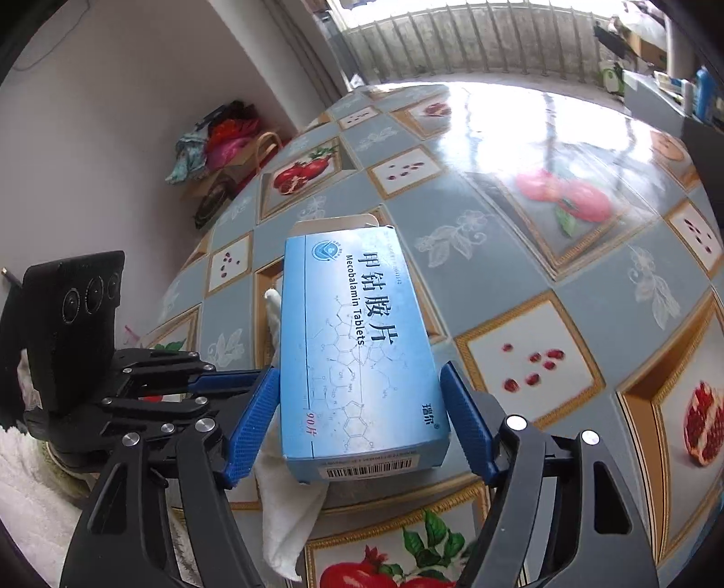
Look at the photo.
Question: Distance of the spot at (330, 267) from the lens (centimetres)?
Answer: 15.7

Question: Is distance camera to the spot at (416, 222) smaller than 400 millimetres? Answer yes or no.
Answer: yes

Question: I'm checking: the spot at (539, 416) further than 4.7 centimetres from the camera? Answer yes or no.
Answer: yes

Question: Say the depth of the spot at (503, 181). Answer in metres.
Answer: 0.196

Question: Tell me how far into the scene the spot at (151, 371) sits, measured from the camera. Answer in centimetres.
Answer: 14.4

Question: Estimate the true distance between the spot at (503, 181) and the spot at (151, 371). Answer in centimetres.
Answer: 30.0

